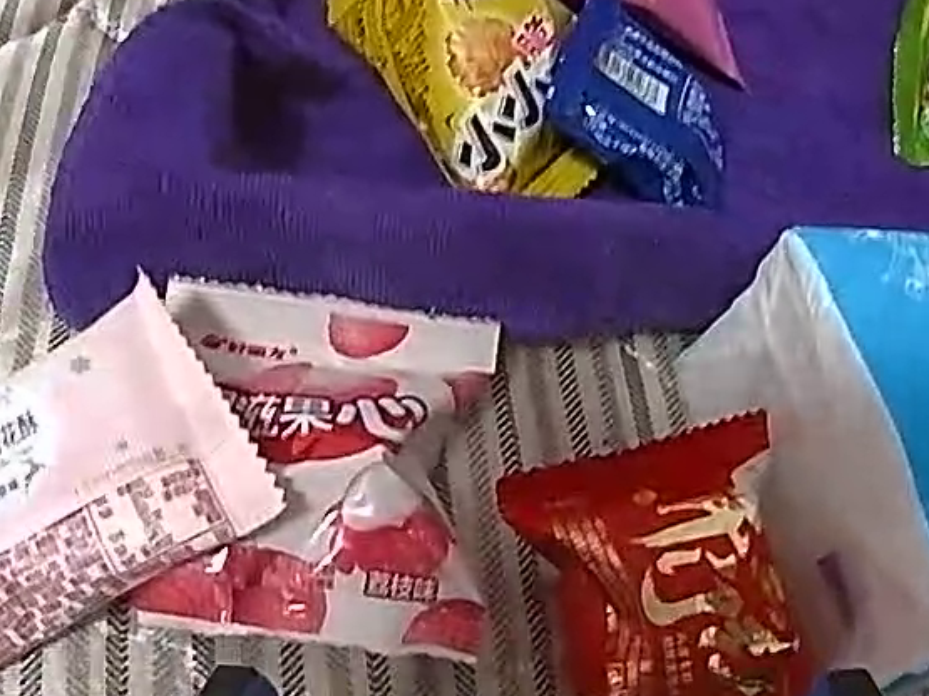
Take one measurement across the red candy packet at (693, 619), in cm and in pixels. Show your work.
Physical span ≈ 4.3 cm
Edge pixels: (557, 644), (789, 603)
Apparent span = √((789 − 557)² + (644 − 603)²) = 236 px
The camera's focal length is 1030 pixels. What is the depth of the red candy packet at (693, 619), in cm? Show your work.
Depth = focal length × physical span ÷ apparent span = 1030 × 4.3 ÷ 236 = 18.8 cm
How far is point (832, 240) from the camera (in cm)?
19.3
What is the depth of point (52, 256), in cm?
18.9
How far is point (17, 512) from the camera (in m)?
0.174
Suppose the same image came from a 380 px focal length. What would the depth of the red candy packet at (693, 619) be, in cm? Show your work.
Depth = focal length × physical span ÷ apparent span = 380 × 4.3 ÷ 236 = 6.9 cm
